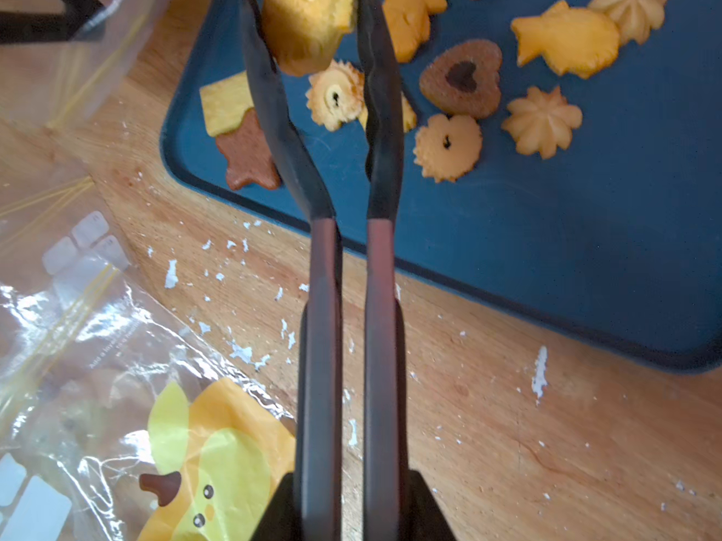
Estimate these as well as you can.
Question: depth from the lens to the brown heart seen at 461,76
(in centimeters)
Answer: roughly 23.9 cm

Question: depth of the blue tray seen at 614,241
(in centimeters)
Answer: roughly 22.4 cm

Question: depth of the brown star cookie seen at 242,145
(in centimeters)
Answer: roughly 24.6 cm

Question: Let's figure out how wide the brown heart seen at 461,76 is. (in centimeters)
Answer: roughly 5.0 cm

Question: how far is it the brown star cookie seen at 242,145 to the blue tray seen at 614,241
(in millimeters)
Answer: roughly 242 mm

